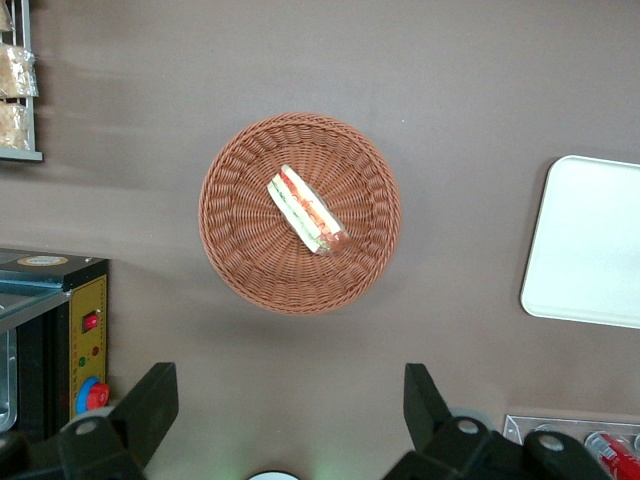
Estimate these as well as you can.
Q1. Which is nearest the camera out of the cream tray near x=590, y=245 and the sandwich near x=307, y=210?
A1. sandwich

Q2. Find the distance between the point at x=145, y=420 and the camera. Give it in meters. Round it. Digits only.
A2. 0.12

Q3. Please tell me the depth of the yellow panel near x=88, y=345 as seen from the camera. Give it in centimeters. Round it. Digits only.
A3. 57

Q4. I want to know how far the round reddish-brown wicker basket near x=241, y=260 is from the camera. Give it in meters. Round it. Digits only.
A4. 0.60

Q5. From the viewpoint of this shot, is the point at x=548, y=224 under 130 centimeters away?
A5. yes

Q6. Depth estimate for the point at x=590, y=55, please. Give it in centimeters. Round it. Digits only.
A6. 59

